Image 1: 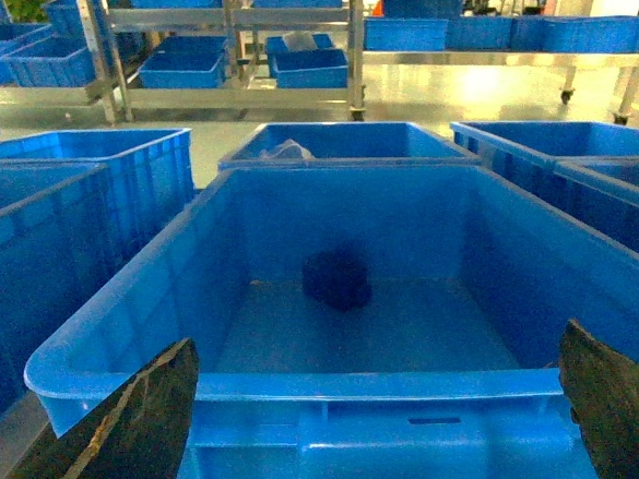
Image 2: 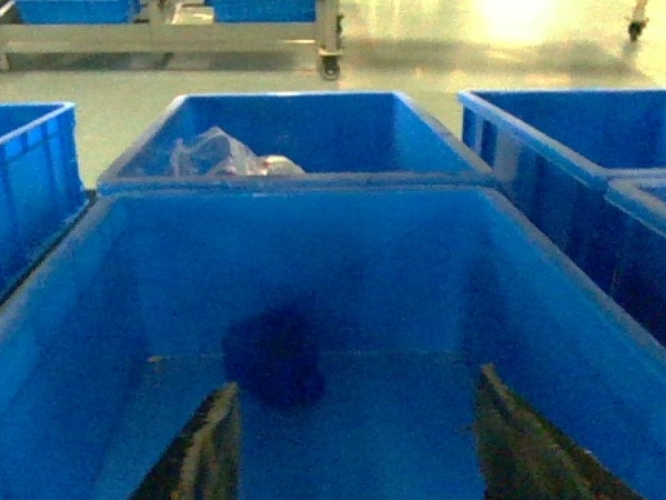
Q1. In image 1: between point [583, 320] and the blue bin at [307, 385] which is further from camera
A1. Point [583, 320] sits farther back.

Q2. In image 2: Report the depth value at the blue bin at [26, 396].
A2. Somewhere near 311 mm.

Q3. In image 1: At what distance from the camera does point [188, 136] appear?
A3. It's roughly 1012 mm from the lens.

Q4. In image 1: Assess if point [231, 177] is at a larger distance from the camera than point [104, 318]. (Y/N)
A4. Y

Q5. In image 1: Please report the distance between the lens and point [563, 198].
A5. 550 mm from the camera.

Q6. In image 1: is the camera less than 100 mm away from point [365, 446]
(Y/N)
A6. N

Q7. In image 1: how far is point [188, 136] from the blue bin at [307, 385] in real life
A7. roughly 943 mm

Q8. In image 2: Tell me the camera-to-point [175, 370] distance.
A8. Roughly 545 mm.

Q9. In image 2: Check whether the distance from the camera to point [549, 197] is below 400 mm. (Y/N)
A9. N

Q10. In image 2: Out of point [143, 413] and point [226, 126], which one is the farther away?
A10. Point [226, 126].

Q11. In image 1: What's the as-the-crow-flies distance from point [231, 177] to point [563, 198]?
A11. Estimated: 418 mm.

